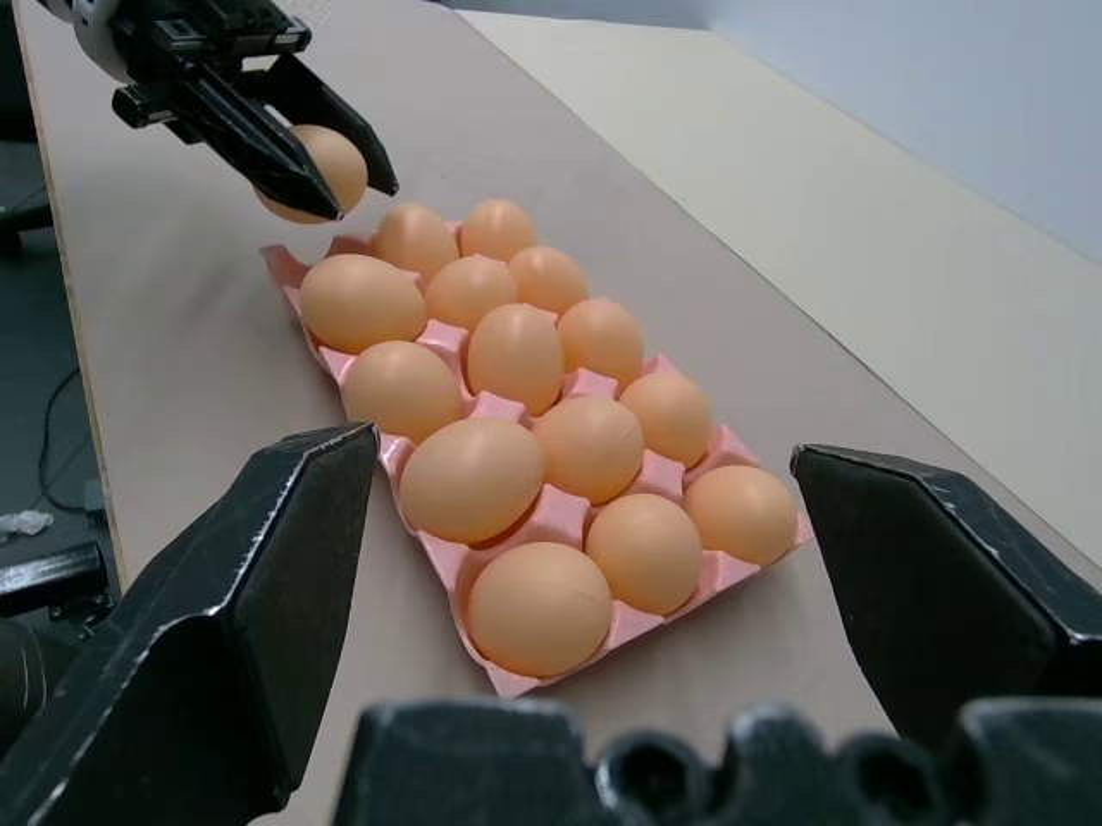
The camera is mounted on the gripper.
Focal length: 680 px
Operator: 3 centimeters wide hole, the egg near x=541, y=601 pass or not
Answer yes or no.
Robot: no
